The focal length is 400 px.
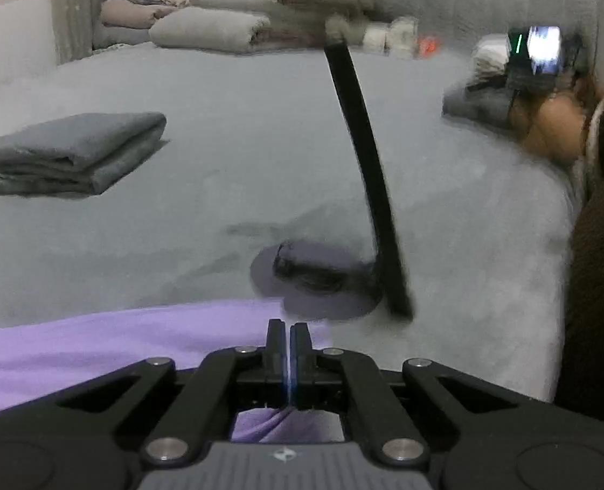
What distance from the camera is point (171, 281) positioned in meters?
0.255

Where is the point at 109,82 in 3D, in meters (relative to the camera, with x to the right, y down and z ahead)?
(-0.459, -0.391, 0.827)

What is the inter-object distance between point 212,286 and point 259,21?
108.7cm

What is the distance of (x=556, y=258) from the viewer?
298 millimetres

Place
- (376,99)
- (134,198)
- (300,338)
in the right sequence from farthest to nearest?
(376,99) > (134,198) > (300,338)

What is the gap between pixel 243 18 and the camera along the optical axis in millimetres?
1103

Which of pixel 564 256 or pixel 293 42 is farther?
pixel 293 42

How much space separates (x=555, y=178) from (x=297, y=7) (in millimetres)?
999

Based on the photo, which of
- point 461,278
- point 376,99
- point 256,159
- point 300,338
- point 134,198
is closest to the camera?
point 300,338

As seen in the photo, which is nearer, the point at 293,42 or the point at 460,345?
the point at 460,345

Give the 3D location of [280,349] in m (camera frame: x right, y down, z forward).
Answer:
(-0.006, 0.029, 0.107)

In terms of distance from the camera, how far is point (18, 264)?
0.851 ft

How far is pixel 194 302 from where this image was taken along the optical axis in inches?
9.42

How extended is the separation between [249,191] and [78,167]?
17.2 cm

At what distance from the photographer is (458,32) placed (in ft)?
4.167

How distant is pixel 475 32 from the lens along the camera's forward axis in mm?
1232

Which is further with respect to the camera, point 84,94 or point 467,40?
point 467,40

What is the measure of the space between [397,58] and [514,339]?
1.074 metres

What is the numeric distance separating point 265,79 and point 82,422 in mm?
817

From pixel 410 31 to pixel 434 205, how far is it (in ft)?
3.517

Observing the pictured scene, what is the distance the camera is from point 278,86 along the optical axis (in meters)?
0.724

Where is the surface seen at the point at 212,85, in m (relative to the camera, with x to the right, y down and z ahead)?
(-0.174, -0.313, 0.731)

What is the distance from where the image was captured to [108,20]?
78.47 inches
